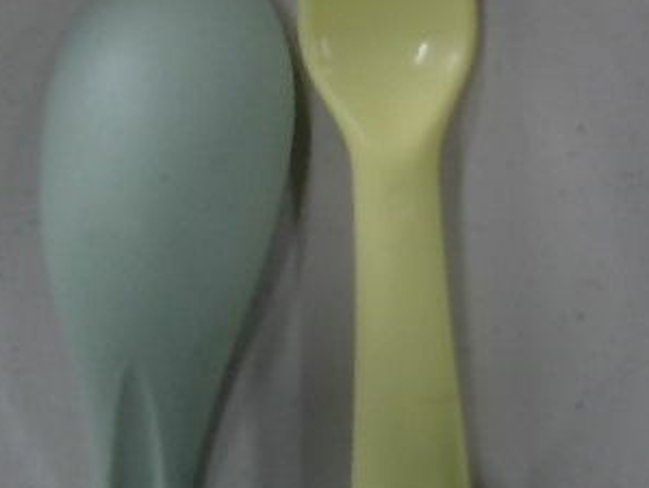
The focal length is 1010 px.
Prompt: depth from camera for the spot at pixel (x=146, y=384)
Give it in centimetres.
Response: 14.9 cm.

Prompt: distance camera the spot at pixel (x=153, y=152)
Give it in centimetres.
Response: 14.1 cm.

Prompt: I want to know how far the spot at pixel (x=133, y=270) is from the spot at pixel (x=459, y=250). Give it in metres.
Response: 0.049 m.

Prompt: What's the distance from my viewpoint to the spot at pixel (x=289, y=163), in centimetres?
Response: 15.1 cm.

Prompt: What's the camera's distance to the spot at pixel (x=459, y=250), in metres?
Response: 0.155 m.

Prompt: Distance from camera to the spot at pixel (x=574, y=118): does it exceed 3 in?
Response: Yep.

